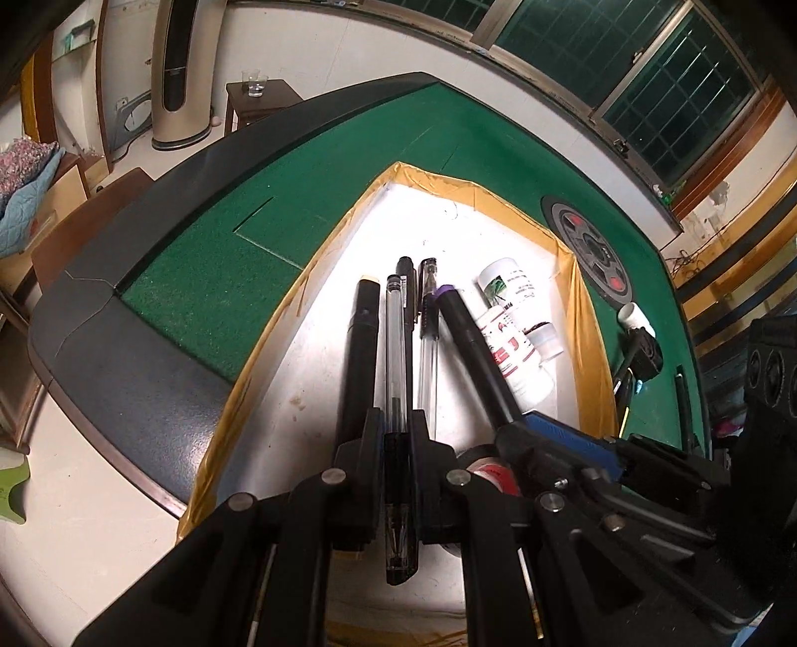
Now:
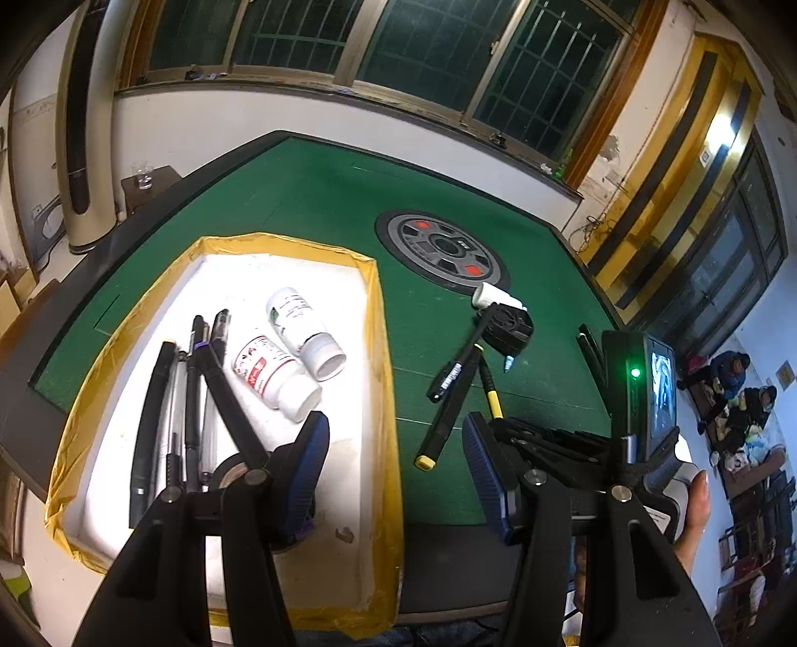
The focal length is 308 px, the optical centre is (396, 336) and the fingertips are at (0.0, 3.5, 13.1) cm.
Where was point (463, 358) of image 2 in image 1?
[621, 375]
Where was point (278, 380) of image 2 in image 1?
[525, 368]
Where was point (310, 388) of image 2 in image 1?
[547, 384]
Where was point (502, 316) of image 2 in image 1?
[644, 342]
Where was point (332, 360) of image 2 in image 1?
[553, 354]
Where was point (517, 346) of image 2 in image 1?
[651, 374]
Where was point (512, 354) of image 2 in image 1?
[644, 379]
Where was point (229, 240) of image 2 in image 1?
[433, 177]
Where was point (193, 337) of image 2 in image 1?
[405, 283]
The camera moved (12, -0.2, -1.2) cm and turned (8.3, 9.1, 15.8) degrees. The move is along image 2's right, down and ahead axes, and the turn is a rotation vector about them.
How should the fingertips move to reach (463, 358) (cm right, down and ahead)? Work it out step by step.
In image 1: (621, 375)
Lens distortion: too large to triangulate
Depth ≈ 27.4 cm
Right of the camera = (x - centre x) * depth / focal length = (463 - 396) * 27.4 / 308 = 6.0 cm
Down from the camera = (y - centre y) * depth / focal length = (358 - 336) * 27.4 / 308 = 2.0 cm
From the fingertips = (right, down, depth) - fingertips = (6.0, 2.0, 27.4) - (0.0, 3.5, 13.1) = (6.0, -1.5, 14.3) cm
Is that point where the fingertips would close? no
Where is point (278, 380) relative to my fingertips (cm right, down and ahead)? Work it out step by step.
In image 1: (525, 368)
Lens distortion: too large to triangulate
Depth ≈ 17.3 cm
Right of the camera ≈ -7.0 cm
Down from the camera ≈ 2.6 cm
From the fingertips = (right, down, depth) - fingertips = (-7.0, 2.6, 17.3) - (0.0, 3.5, 13.1) = (-7.0, -0.9, 4.2) cm
Is that point where the fingertips would close? no
